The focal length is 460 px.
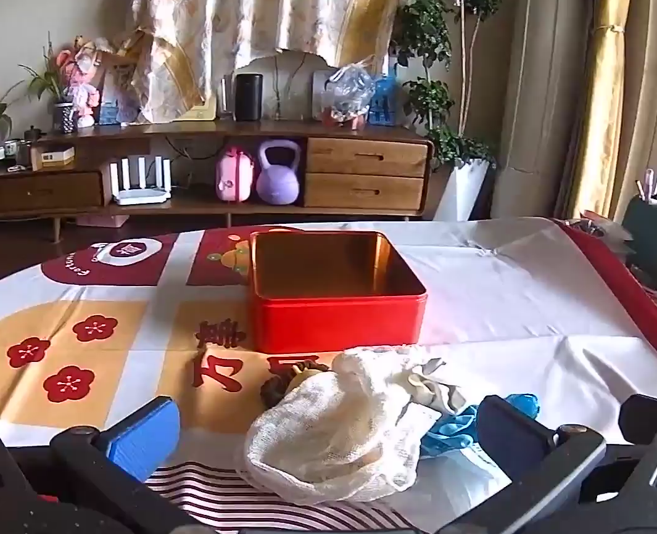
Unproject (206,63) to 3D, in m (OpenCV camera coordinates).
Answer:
(-0.499, -0.844, 1.735)

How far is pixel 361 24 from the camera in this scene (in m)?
1.795

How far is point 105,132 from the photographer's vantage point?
1665 mm

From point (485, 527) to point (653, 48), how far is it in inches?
82.48

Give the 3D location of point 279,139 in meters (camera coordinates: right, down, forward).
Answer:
(-0.197, -0.514, 1.799)

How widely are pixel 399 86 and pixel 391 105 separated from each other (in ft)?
0.321

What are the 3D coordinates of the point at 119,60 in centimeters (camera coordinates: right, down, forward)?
(-90.4, -91.3, 172.6)

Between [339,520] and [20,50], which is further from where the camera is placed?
[20,50]

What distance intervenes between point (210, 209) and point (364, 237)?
1324mm

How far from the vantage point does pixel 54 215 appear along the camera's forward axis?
170.3 cm

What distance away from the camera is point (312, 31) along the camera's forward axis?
1.729 m

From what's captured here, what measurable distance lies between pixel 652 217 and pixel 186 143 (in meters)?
1.852

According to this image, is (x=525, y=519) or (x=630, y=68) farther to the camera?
(x=630, y=68)

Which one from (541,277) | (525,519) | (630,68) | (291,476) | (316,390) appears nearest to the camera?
(525,519)

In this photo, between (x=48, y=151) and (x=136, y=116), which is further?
(x=136, y=116)

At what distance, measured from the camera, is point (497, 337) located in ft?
1.683

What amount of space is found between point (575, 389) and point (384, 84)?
1.812 meters

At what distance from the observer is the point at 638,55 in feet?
4.722

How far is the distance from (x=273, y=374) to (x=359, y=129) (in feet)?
5.275

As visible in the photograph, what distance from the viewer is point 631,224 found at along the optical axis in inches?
28.17

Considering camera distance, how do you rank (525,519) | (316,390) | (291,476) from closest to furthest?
(525,519) < (291,476) < (316,390)

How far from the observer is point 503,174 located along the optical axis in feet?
6.436

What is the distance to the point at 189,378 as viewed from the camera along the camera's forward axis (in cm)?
40.8
